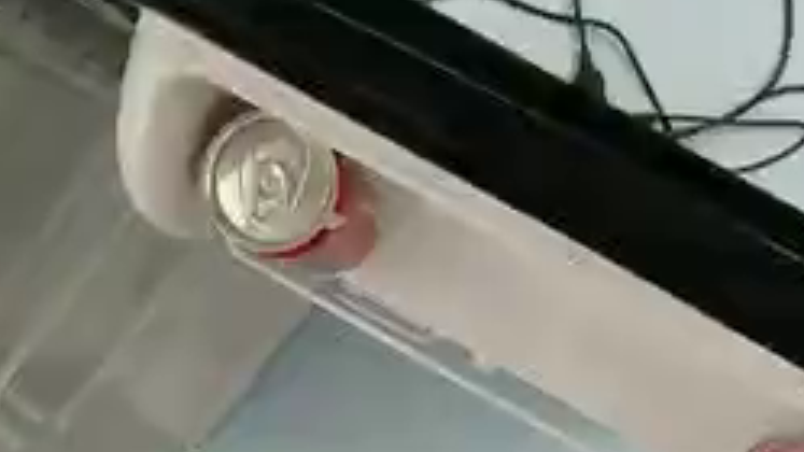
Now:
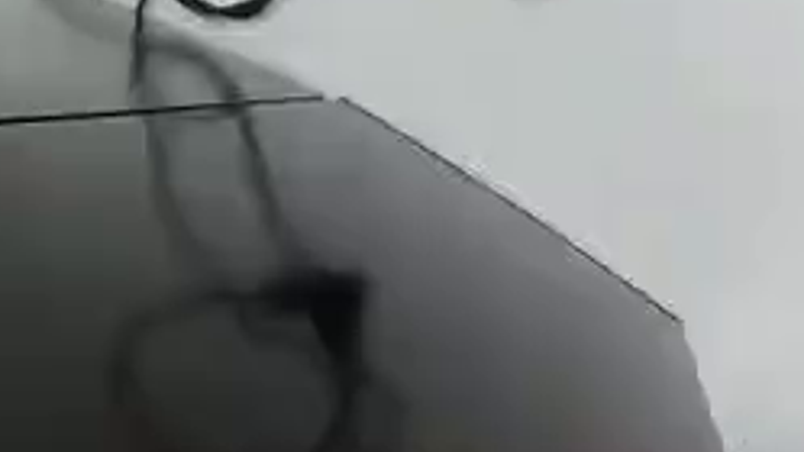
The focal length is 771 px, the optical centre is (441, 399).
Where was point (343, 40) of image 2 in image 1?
hidden
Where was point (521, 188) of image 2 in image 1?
hidden
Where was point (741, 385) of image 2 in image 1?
out of view
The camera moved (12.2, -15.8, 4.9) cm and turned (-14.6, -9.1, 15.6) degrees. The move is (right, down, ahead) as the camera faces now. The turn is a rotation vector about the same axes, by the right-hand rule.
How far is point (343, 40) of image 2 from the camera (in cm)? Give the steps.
Match in image 1: hidden, so can't triangulate
Depth by eye: about 85.5 cm
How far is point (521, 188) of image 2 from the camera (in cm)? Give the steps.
Match in image 1: hidden, so can't triangulate
Depth by eye: about 87.8 cm
